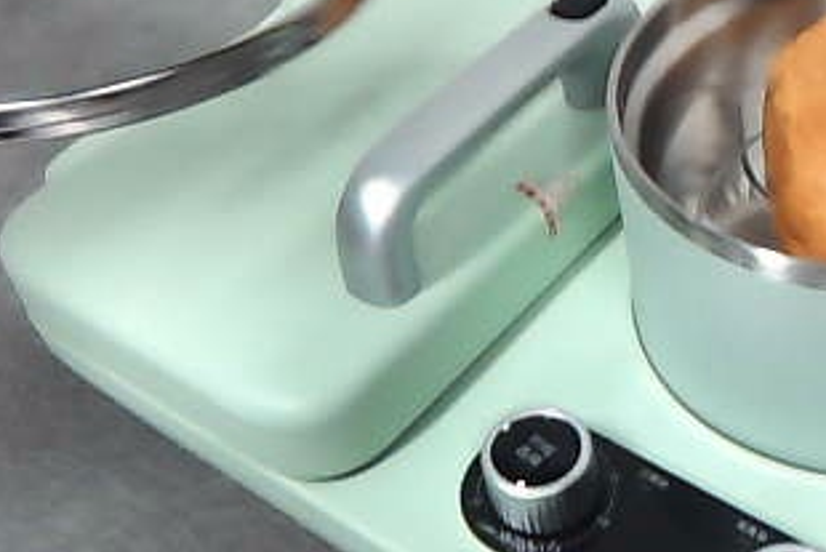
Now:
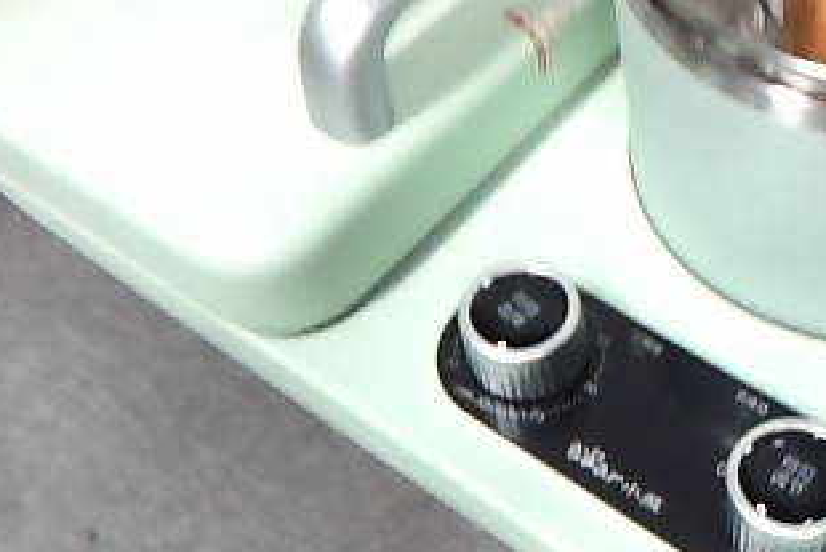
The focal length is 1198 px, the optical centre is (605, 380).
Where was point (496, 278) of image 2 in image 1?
[515, 422]
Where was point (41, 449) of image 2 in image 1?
out of view
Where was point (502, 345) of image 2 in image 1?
[521, 483]
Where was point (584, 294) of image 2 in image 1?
[595, 435]
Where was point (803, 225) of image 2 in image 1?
[790, 367]
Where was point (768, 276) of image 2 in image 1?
[762, 414]
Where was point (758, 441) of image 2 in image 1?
out of view
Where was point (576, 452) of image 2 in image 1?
out of view
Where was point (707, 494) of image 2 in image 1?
out of view
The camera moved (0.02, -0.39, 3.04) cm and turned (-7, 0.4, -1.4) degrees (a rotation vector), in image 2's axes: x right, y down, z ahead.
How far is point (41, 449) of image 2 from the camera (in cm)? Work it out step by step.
In image 1: out of view, so can't triangulate
Depth by eye: about 39.1 cm
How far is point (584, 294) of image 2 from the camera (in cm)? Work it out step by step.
In image 1: (595, 435)
Lens distortion: small
Without the rotation = (595, 435) rotated by (7, -0.4, 1.4) degrees = (587, 288)
Shift in y = 288 - 294 = -6 px, too small to triangulate
Depth by eye: about 34.2 cm
